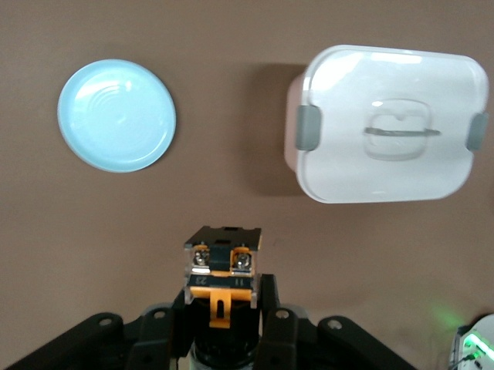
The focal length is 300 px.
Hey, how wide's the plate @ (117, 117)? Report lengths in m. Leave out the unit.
0.190

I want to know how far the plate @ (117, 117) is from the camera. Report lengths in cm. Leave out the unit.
51.8

